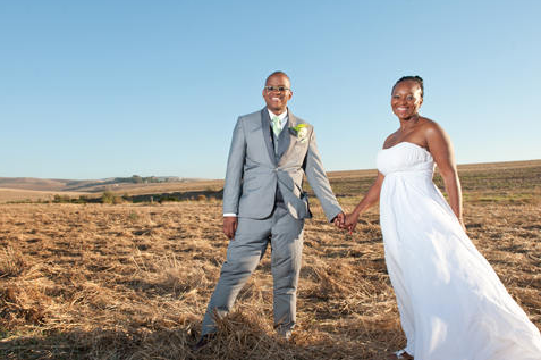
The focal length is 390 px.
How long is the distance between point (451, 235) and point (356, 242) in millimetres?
6546

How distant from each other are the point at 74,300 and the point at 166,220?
824cm

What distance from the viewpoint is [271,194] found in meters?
3.31

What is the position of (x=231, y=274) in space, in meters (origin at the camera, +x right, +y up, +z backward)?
(-0.33, -0.81, -3.32)

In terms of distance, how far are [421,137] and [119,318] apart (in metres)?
3.42

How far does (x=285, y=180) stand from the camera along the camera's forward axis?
11.0 ft

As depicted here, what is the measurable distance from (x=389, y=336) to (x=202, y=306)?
218 cm

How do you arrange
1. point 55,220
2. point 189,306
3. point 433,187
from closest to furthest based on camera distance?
point 433,187 < point 189,306 < point 55,220

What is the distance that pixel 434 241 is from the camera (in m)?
2.74

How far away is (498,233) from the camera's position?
10.00m

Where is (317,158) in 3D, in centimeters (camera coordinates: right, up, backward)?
(42, 19, -368)

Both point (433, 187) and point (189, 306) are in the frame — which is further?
point (189, 306)

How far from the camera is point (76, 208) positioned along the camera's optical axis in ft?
60.8

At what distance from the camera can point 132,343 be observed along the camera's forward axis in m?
3.22

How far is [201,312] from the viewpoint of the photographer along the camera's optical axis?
4160mm

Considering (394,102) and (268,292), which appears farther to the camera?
(268,292)

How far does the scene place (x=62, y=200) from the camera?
34.4 meters

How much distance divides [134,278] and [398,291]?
407cm

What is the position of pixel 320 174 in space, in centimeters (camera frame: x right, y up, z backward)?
(45, 5, -367)

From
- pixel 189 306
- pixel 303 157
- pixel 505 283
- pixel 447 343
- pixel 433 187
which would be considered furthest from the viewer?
pixel 505 283

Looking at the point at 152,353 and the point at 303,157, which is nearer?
the point at 152,353

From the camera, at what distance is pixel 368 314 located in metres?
4.40

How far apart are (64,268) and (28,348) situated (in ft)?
10.5
